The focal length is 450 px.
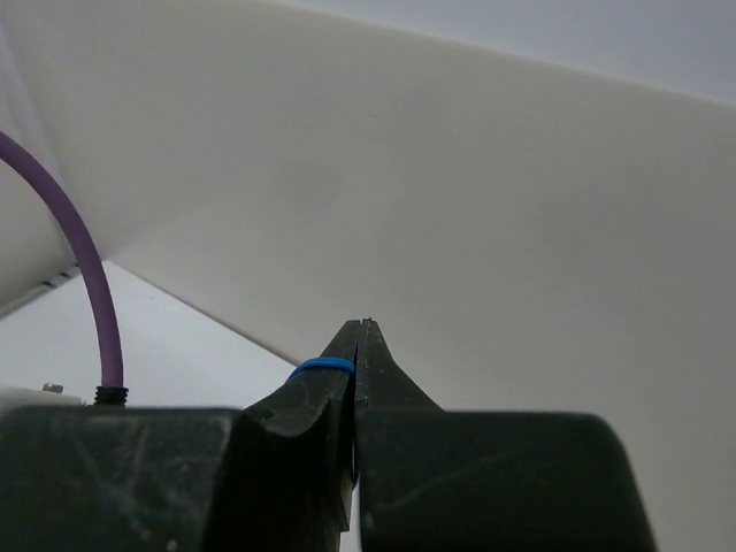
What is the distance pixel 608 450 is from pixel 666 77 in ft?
1.274

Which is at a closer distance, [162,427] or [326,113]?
[162,427]

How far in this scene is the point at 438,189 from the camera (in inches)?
16.91

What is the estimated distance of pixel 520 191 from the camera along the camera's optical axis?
0.395 meters

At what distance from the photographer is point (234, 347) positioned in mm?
708

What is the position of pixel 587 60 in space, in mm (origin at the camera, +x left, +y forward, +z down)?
(-161, 345, -164)

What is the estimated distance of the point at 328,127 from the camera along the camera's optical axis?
1.469 ft

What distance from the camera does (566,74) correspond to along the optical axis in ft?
1.097

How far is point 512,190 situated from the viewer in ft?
1.306

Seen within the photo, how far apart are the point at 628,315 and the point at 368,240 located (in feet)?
0.880

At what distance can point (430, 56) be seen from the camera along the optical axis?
14.58 inches

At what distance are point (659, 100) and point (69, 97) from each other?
0.688 metres

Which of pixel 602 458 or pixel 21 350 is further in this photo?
pixel 21 350

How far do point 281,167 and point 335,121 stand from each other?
96 mm

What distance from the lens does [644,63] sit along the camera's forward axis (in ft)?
1.084

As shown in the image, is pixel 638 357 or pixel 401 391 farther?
pixel 638 357

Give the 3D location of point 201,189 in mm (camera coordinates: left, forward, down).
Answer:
(229, 583, -108)

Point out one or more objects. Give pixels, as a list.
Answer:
- cable (321, 362)
